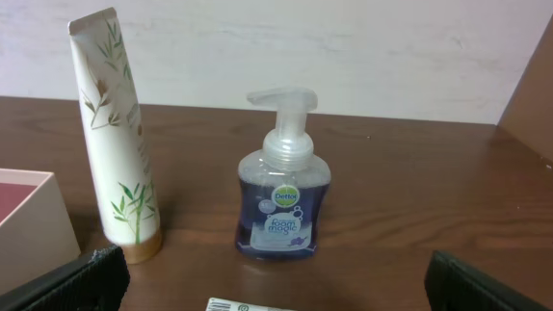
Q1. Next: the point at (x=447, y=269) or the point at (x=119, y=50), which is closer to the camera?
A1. the point at (x=447, y=269)

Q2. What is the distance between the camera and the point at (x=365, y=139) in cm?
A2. 55.7cm

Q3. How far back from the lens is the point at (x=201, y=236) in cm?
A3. 32.4cm

